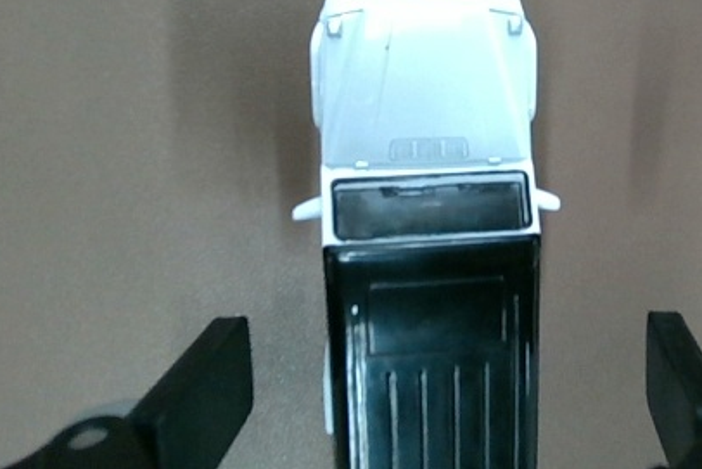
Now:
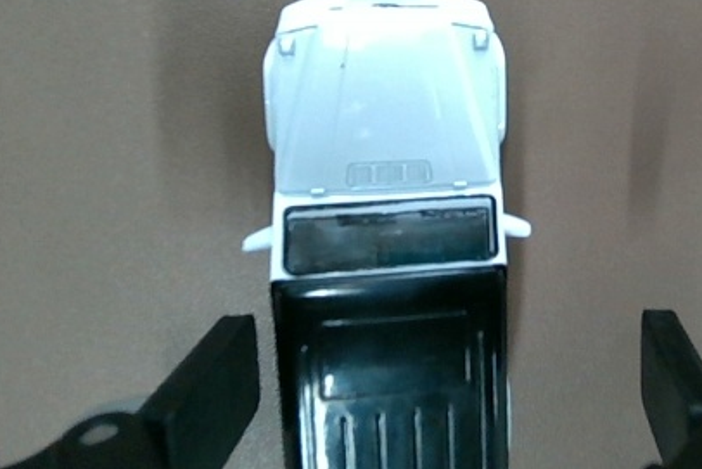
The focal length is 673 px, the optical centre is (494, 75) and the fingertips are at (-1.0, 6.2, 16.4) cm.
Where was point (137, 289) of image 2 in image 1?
[155, 277]
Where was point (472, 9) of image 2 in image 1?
out of view
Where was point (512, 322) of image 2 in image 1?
[540, 290]
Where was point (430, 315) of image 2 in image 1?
[470, 279]
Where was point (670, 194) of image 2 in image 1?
[677, 174]
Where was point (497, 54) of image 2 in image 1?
[529, 39]
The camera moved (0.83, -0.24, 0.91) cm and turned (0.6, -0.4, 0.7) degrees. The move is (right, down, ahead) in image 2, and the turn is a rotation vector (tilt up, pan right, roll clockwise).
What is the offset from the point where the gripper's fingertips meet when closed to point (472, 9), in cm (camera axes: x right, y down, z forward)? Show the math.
Match in image 1: out of view, so can't triangulate
Estimated depth ≈ 14.8 cm
Right of the camera = (x - centre x) × depth / focal length = (472 - 494) × 14.8 / 673 = -0.5 cm
Down from the camera = (y - centre y) × depth / focal length = (9 - 75) × 14.8 / 673 = -1.5 cm
From the fingertips = (right, down, depth) - fingertips = (-0.5, -1.5, 14.8) - (-1.0, 6.2, 16.4) = (0.5, -7.7, -1.6) cm
Between the fingers? no
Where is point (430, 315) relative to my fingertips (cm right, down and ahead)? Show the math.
Match in image 1: (470, 279)
Lens distortion: small
Corrected for the turn = (470, 279) rotated by (-0.6, 0.4, -0.7) degrees = (477, 287)
Shift in x = 477 - 430 = 47 px
Pixels from centre = 477 - 494 = -17 px
Depth = (focal length × move right - pixels from centre × move ahead) / shift = (673 × 0.83 - (-17) × 0.91) / 47 = (558.59 - (-15.47)) / 47 = 574.06 / 47 = 12.2 cm
Right of the camera = (x - centre x) × depth / focal length = (430 - 494) × 12.2 / 673 = -1.2 cm
Down from the camera = (y - centre y) × depth / focal length = (315 - 75) × 12.2 / 673 = 4.4 cm
From the fingertips = (right, down, depth) - fingertips = (-1.2, 4.4, 12.2) - (-1.0, 6.2, 16.4) = (-0.2, -1.8, -4.2) cm
Between the fingers? no
